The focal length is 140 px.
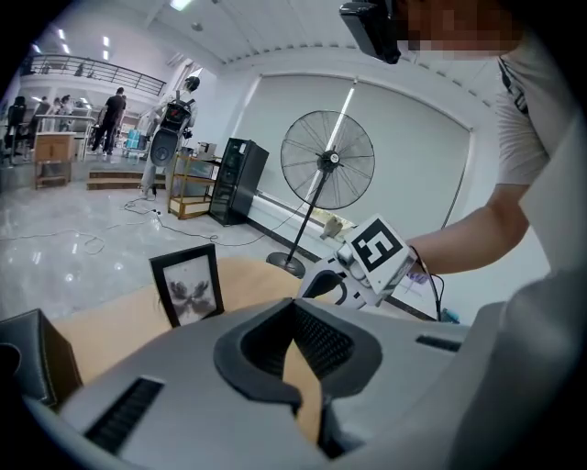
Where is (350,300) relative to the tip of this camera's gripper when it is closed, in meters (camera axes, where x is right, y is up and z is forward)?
(0.079, -0.050, 0.069)

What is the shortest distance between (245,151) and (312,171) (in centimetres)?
85.6

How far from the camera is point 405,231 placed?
4.522 feet

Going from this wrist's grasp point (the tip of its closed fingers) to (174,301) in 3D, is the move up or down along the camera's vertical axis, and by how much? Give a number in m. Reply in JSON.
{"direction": "down", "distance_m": 0.064}

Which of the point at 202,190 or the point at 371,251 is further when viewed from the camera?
the point at 202,190

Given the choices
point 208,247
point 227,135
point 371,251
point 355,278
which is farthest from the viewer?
point 227,135

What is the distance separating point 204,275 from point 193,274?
0.080 ft

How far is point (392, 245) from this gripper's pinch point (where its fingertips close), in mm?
116

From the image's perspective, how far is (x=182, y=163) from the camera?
137.1 centimetres

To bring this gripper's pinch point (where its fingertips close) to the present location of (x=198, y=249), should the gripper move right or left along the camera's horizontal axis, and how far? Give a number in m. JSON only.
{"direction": "left", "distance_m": 0.170}

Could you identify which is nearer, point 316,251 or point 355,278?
point 355,278

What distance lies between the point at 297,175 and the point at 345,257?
0.990 m

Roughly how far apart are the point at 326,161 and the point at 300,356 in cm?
115.7

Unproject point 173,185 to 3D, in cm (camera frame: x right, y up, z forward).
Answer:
(-163.8, 61.6, 153.8)

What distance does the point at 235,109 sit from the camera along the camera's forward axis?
1891mm

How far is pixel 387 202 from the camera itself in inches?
56.33

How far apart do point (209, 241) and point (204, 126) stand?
264.8 cm

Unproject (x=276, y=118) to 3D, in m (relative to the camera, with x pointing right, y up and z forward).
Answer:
(-0.227, 1.756, 1.827)

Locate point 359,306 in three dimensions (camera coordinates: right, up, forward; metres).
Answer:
(0.097, -0.107, 0.167)

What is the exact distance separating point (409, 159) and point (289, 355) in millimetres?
2067

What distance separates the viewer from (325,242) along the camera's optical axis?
161.6 cm

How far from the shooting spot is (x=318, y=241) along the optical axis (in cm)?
164.5

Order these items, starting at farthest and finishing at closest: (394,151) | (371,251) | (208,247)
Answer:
(394,151) > (208,247) > (371,251)

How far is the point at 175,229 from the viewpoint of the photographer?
3.771 feet

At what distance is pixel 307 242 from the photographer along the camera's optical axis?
5.602ft

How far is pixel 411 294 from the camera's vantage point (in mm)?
1259
